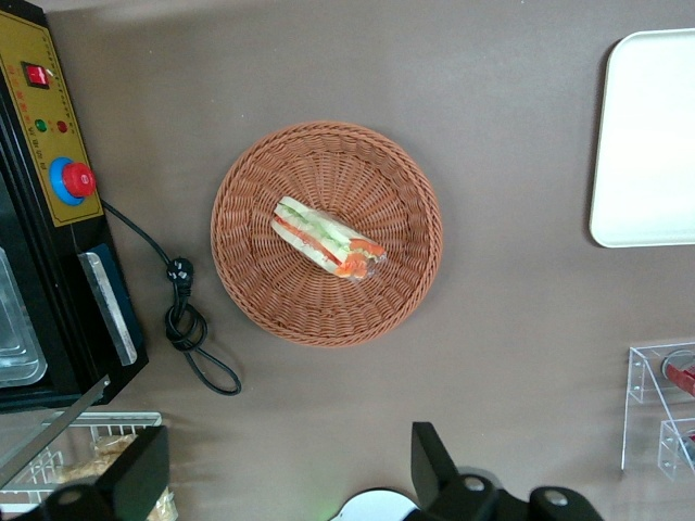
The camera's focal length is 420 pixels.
Looking at this photo, what's the depth of point (36, 361)?
Approx. 480 mm.
is point (362, 73) closer than 320 mm to the camera
(Y/N)
N.
Need the camera-distance difference: point (306, 461) minus point (335, 124).
Approx. 191 mm.
Measured from the camera, is point (248, 175) farther than point (529, 390)? (Y/N)
N.
Give an estimate of the distance between point (335, 124) and point (248, 175).
Approx. 126 mm.
Along the viewing direction, how far away is point (463, 200)?
Approx. 569 mm.
